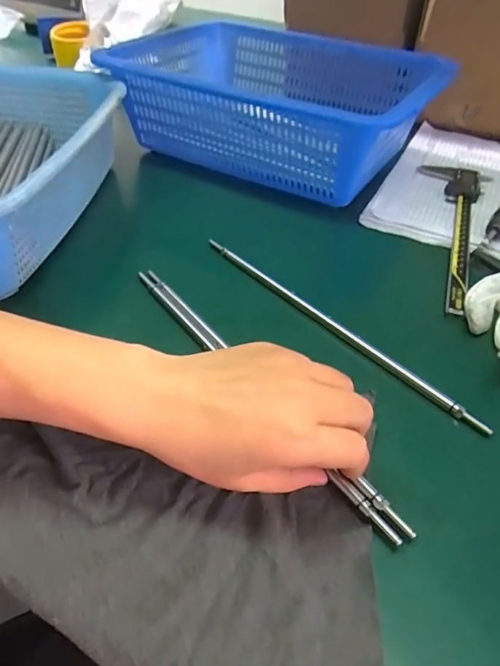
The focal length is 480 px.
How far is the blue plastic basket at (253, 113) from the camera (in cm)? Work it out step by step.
Opposite edges: (91, 59), (420, 113)
Real size ≈ 40.3 cm
Size in the image = √((420 - 91)² + (113 - 59)²) = 333 px
Distance from the camera = focal length · real size / size in the image = 480 · 40.3 / 333 = 58.1 cm
